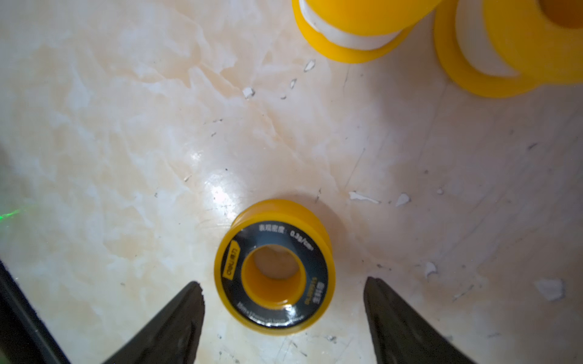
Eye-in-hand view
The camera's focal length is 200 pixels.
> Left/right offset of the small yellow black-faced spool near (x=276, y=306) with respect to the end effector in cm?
left: 0.5 cm
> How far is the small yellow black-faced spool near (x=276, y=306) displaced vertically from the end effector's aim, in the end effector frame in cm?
down: 0.2 cm
